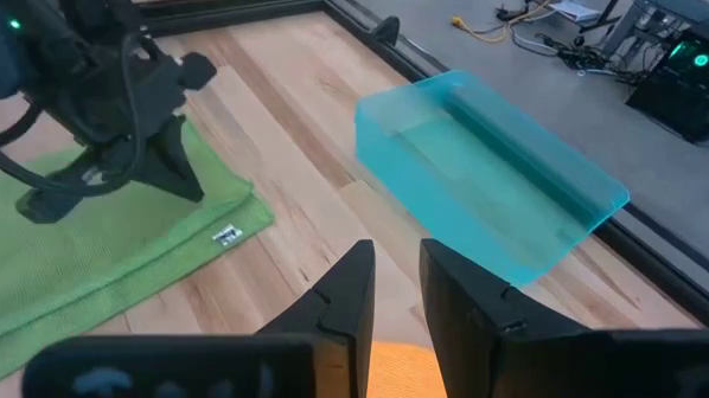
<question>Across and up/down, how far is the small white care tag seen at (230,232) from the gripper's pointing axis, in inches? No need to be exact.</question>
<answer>Aligning the claw with the small white care tag seen at (230,232) in the gripper frame takes 5 inches to the left and 4 inches down.</answer>
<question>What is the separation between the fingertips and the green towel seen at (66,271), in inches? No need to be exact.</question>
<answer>The distance from the fingertips to the green towel seen at (66,271) is 13 inches.</answer>
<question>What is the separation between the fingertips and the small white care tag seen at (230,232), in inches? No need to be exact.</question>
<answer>The distance from the fingertips to the small white care tag seen at (230,232) is 11 inches.</answer>
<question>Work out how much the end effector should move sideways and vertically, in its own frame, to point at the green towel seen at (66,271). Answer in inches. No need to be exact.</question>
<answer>To center the green towel seen at (66,271) on the tool axis, the gripper moves 10 inches to the left and 5 inches down.</answer>
